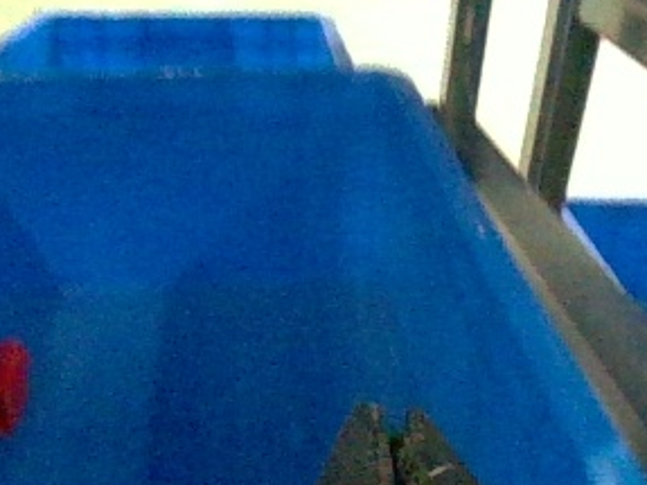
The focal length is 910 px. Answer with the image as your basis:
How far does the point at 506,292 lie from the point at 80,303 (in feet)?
1.223

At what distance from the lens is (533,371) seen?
1.018 ft

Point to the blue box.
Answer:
(237, 267)

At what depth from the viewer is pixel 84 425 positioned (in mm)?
528

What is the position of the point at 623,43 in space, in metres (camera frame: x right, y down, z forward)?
(0.277, -0.184, 0.849)

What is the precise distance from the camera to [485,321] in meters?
0.370

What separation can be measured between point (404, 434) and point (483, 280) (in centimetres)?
28.5

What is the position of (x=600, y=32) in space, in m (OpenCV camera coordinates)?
(0.270, -0.205, 0.895)

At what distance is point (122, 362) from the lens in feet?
1.909

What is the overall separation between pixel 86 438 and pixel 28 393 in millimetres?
59

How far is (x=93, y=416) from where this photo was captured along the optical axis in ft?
1.753

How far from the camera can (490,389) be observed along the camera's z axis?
36.4cm

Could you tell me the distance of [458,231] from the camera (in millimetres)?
413

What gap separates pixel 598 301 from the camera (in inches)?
26.23
